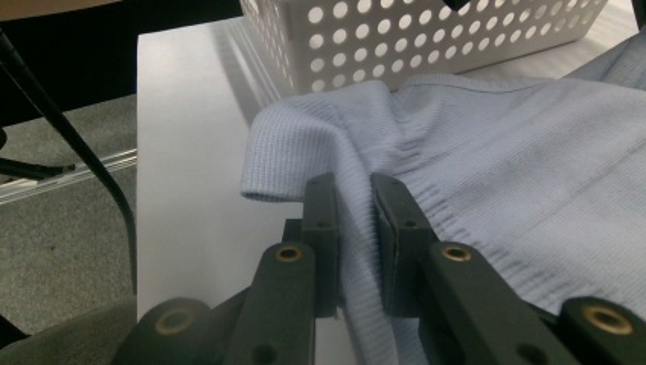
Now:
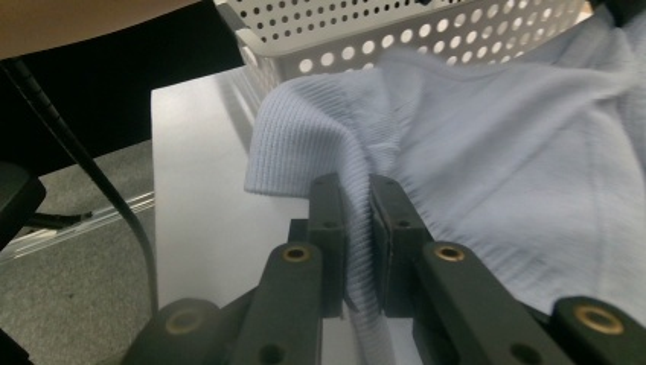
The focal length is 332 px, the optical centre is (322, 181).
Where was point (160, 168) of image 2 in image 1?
[145, 122]
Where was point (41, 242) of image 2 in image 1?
[22, 191]
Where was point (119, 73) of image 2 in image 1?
[105, 18]
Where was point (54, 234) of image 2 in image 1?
[34, 185]
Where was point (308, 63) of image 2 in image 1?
[318, 12]
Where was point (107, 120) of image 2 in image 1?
[92, 69]
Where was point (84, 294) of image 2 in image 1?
[66, 247]
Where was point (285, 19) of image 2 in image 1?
out of view
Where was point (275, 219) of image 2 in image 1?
hidden
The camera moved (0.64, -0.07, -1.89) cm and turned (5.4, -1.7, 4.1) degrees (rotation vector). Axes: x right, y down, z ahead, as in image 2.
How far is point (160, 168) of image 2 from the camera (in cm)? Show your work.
In image 1: (145, 122)
Lens distortion: small
Corrected for the turn = (145, 122) rotated by (-5.4, 1.7, -4.1) degrees = (157, 167)
Shift in x = 157 − 160 = -3 px, too small to triangulate
Depth by eye ≈ 27.2 cm
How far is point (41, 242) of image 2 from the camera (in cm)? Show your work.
In image 1: (22, 191)
Lens distortion: small
Corrected for the turn = (22, 191) rotated by (-5.4, 1.7, -4.1) degrees = (39, 243)
Shift in x = 39 − 41 = -2 px, too small to triangulate
Depth by eye ≈ 126.7 cm
